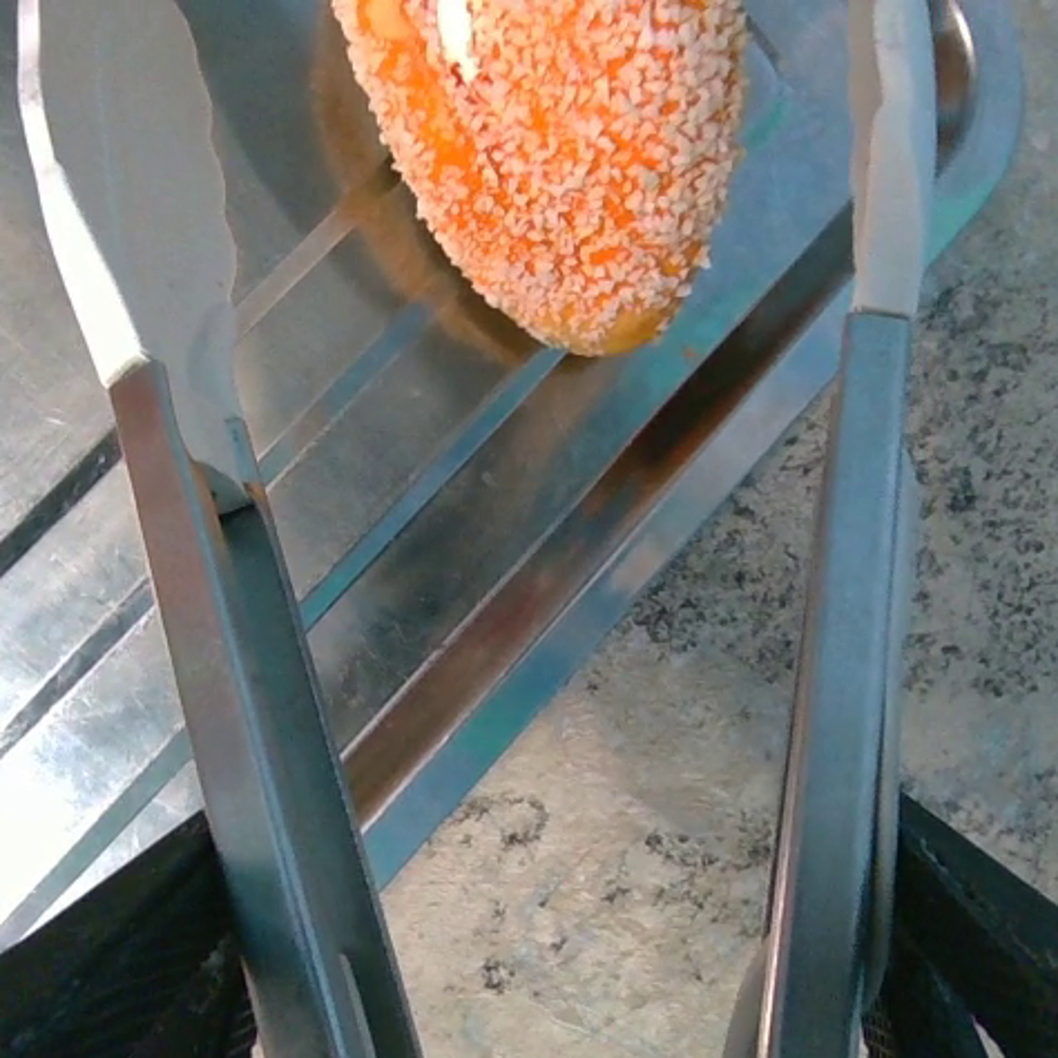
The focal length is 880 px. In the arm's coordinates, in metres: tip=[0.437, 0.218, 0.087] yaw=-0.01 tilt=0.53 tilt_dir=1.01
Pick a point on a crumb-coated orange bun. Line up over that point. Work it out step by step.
Crumb-coated orange bun: pixel (556, 157)
Going straight down, the gripper lands at: (448, 689)
Gap right in the picture ≈ 0.009 m
Gap up in the picture ≈ 0.083 m
Picture right, in the arm's axes = (cos(yaw), sin(yaw)) = (cos(-0.01), sin(-0.01)) = (1.000, -0.010)
Picture up, in the arm's axes = (-sin(yaw), cos(yaw)) = (0.010, 1.000)
Move = gap right * picture right + gap up * picture up = 0.009 * (1.000, -0.010) + 0.083 * (0.010, 1.000) = (0.010, 0.083) m
Target = tip + move = (0.437, 0.218) + (0.010, 0.083) = (0.447, 0.301) m
Distance to move = sqrt(0.010^2 + 0.083^2) = 0.084 m
Already lined up (within 0.02 m)? 0.084 >= 0.02, so no
